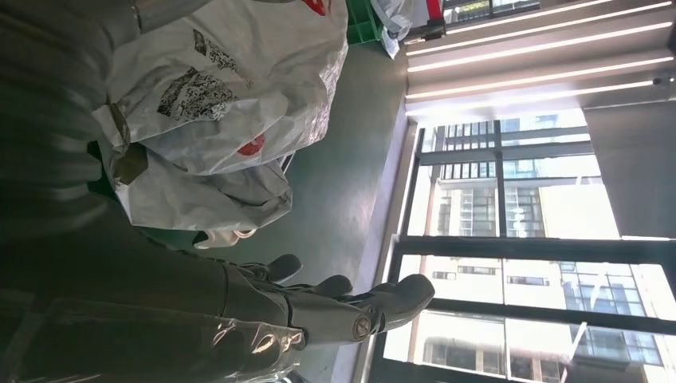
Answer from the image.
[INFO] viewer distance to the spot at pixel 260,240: 0.439 m.
